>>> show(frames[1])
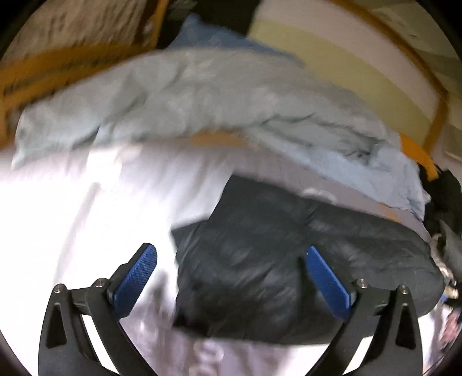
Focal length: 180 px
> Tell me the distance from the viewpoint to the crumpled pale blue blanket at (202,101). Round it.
0.42 metres
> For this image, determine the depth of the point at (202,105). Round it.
0.42 metres
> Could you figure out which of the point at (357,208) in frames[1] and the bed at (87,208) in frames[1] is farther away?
the point at (357,208) in frames[1]
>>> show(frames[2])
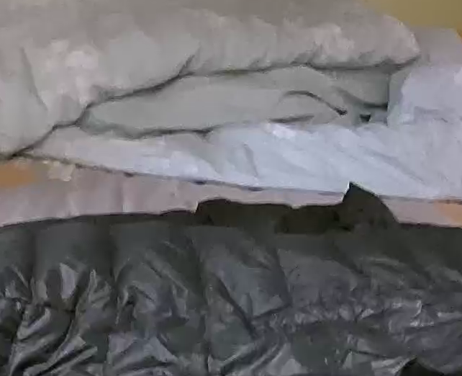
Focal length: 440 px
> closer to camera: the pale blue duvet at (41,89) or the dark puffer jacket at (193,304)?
the dark puffer jacket
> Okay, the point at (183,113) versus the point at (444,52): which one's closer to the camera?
the point at (183,113)
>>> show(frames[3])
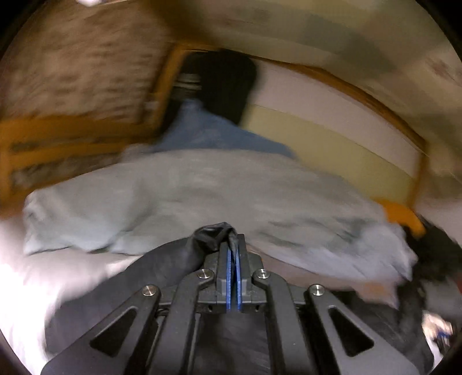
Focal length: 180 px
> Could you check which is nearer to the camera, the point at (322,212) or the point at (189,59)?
the point at (322,212)
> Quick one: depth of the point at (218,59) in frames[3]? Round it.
0.85 metres
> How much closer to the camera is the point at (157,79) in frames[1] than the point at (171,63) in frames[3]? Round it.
0.51 metres
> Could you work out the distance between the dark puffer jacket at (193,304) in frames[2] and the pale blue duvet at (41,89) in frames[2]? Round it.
0.43 metres
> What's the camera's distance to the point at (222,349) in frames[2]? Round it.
0.18 metres
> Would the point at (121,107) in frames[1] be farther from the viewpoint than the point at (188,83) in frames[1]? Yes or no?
no
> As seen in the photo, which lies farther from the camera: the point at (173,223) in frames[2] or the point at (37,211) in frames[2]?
the point at (37,211) in frames[2]
